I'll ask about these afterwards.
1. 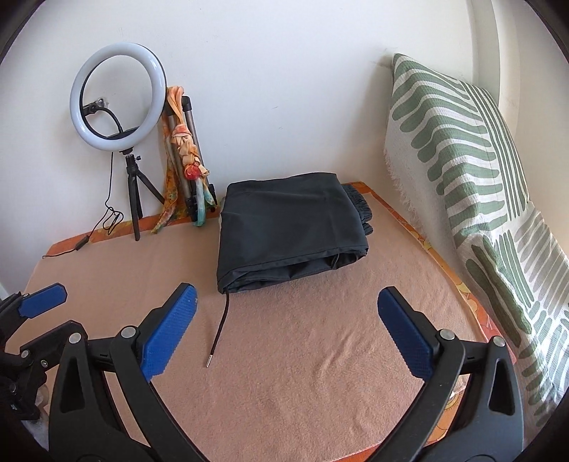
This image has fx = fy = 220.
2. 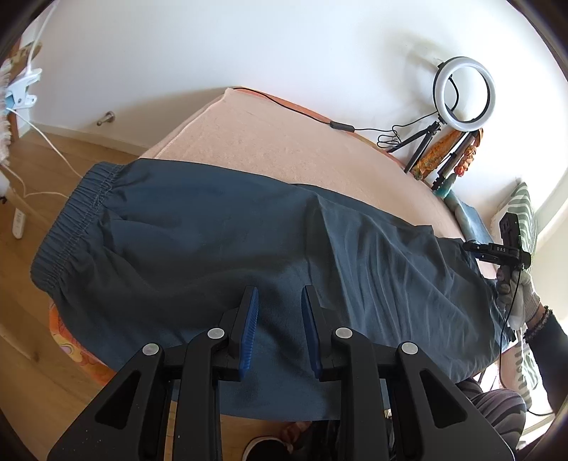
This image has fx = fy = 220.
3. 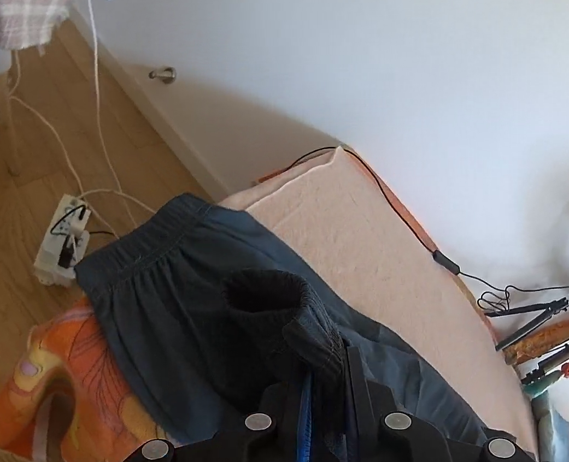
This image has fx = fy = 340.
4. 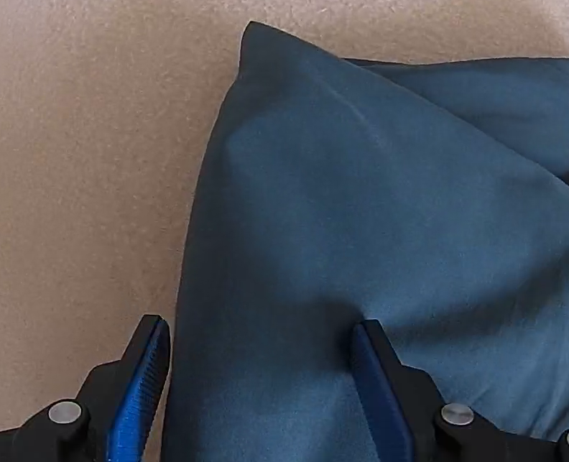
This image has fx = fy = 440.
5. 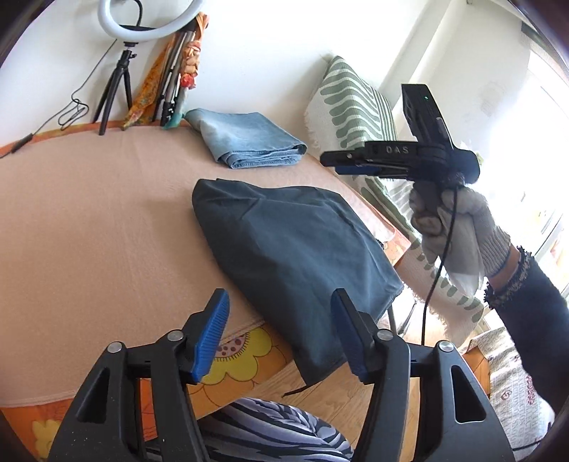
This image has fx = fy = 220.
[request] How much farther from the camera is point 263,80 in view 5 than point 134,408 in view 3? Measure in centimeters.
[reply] 47.2 centimeters.
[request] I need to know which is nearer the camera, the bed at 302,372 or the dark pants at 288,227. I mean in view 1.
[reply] The bed.
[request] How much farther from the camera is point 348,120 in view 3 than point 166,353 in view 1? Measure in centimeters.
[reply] 58.7 centimeters.
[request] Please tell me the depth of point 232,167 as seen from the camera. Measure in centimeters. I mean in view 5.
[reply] 41.9 centimeters.
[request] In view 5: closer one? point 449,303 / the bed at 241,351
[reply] The bed at 241,351.
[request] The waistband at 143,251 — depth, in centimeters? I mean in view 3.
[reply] 18.0 centimeters.
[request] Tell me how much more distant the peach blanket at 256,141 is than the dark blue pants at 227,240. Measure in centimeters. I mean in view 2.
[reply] 13.9 centimeters.
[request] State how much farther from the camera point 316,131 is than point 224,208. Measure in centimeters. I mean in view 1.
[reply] 11.6 centimeters.
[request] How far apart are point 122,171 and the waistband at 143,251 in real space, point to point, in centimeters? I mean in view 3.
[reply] 58.9 centimeters.
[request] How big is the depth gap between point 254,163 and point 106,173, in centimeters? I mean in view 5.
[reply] 19.2 centimeters.
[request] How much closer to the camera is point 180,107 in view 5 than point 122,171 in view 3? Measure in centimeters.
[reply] 25.3 centimeters.
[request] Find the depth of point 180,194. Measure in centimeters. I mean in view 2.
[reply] 14.9 centimeters.
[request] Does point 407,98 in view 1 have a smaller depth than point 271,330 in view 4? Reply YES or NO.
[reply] NO.
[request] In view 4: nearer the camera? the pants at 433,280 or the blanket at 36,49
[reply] The pants.
